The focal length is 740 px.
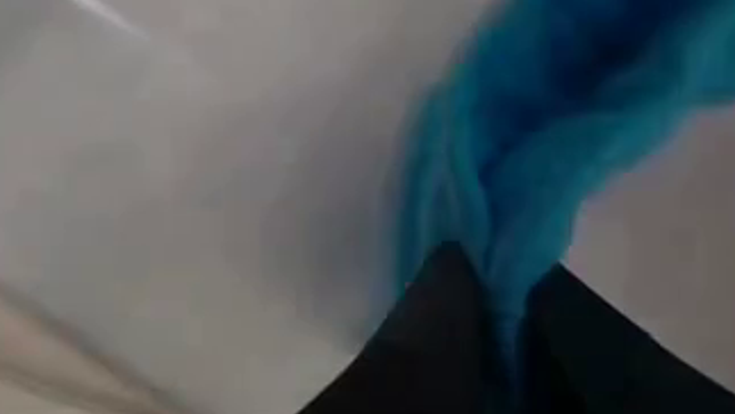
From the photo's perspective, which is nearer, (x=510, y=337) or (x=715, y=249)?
(x=510, y=337)

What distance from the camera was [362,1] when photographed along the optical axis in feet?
1.14

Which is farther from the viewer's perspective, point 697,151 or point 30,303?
point 697,151

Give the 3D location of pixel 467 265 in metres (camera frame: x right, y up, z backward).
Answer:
(0.013, -0.008, -0.098)

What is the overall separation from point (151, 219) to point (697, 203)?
0.30 meters

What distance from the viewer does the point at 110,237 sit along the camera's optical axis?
317mm

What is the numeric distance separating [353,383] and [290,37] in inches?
11.30

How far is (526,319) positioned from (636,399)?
22mm

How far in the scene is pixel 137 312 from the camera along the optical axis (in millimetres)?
322

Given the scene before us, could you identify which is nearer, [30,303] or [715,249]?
[30,303]

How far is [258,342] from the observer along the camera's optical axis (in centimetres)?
34.1

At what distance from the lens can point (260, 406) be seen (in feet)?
1.13

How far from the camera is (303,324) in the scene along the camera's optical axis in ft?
1.14

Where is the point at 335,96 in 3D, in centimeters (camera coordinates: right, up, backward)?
(-1.5, 5.2, -34.5)

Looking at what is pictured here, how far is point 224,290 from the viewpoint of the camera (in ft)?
1.10

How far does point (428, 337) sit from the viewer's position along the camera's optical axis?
0.07 m

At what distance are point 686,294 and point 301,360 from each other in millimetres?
224

